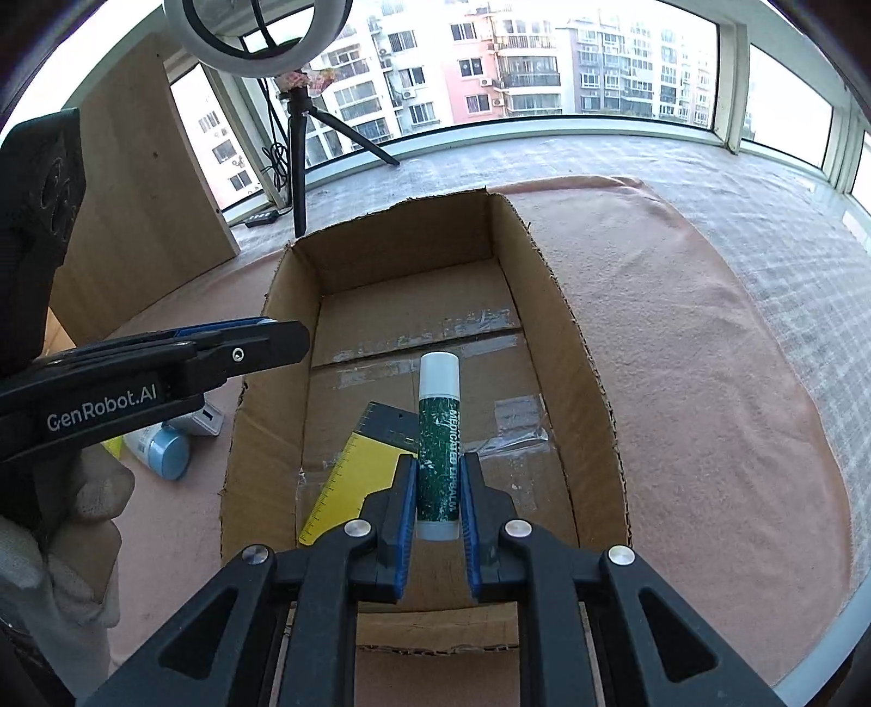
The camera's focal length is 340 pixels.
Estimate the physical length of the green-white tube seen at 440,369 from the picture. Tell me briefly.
Around 6.9 centimetres, longest side.
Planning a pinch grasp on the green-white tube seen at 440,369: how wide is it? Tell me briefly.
About 1.5 centimetres.
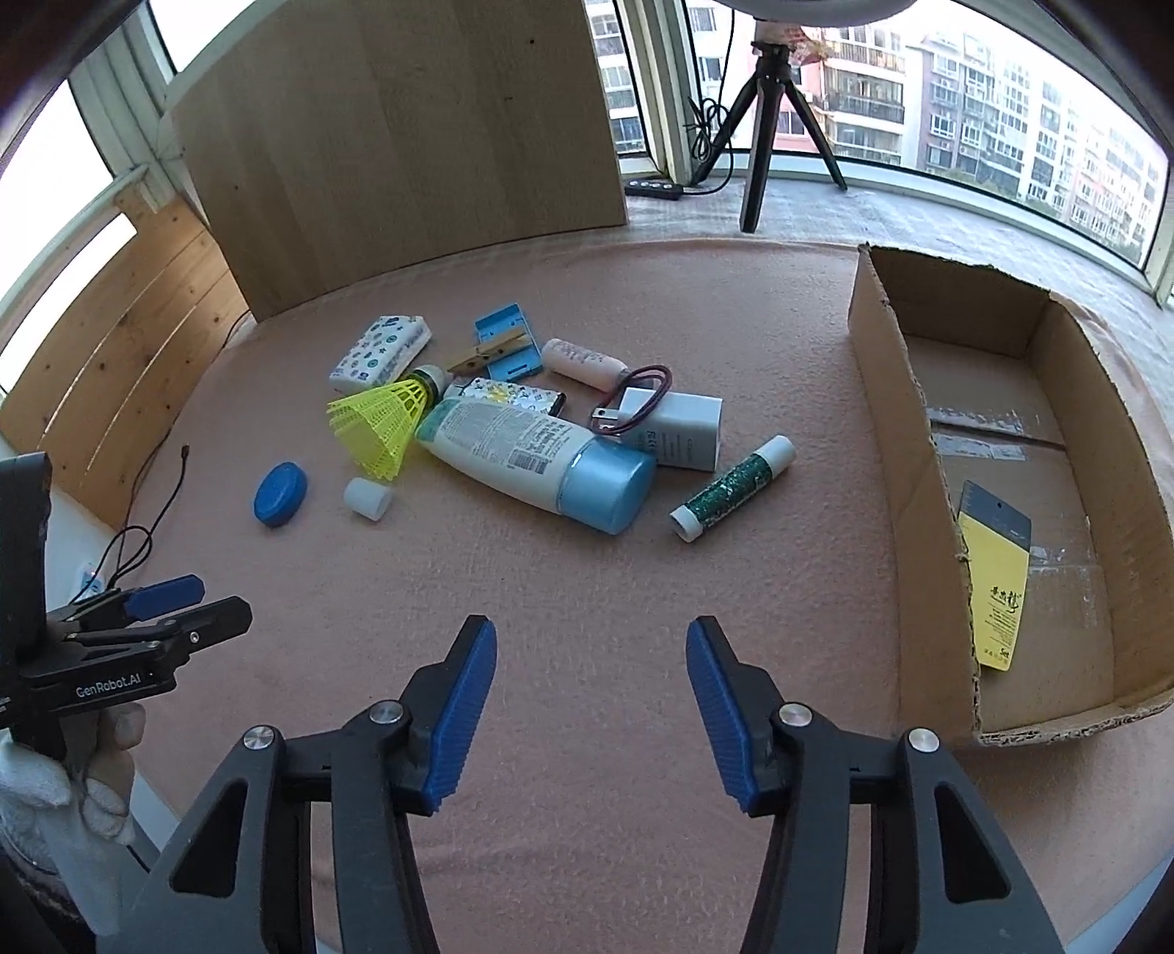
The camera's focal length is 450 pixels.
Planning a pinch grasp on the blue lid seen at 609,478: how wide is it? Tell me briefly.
About 3.6 centimetres.
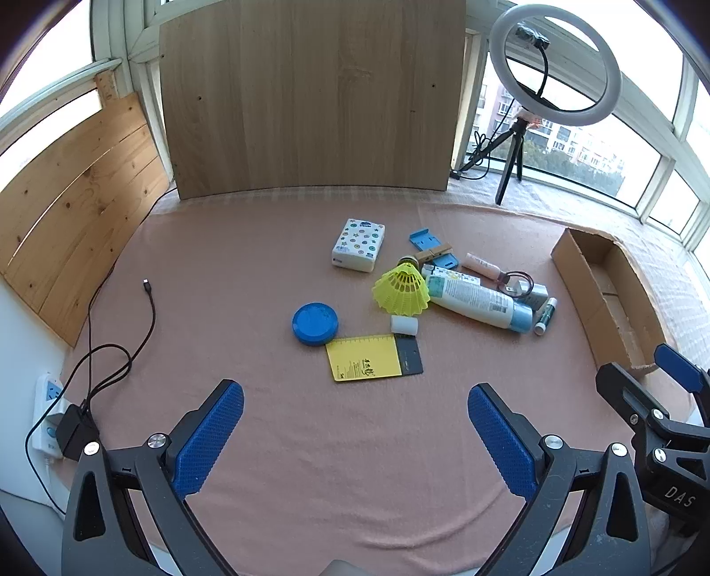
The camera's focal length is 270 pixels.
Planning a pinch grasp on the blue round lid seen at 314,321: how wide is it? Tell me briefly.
About 4.9 centimetres.
